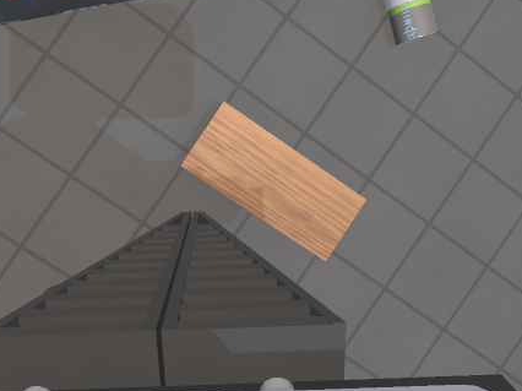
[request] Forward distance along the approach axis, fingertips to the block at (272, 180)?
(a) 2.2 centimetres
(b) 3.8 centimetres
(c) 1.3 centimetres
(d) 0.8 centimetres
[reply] (b) 3.8 centimetres
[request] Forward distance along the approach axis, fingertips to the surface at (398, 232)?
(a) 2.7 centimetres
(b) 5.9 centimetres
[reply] (b) 5.9 centimetres
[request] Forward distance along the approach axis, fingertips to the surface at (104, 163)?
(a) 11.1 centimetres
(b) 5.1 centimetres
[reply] (b) 5.1 centimetres
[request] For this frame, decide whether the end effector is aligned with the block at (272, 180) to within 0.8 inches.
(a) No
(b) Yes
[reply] (a) No
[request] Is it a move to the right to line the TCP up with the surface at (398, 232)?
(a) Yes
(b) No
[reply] (a) Yes
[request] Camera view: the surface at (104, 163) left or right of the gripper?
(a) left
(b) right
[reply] (a) left
